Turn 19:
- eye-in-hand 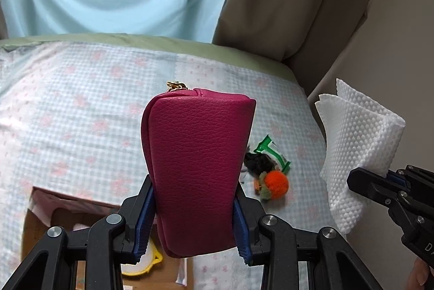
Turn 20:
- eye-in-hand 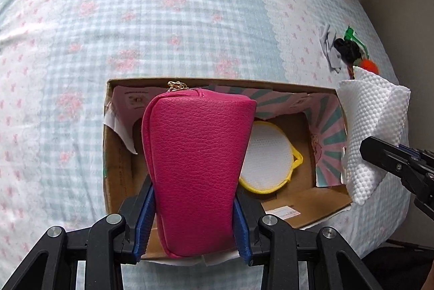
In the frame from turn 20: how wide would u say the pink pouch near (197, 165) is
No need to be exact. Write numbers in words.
Forty-seven millimetres

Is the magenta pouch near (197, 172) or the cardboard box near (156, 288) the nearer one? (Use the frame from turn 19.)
The magenta pouch

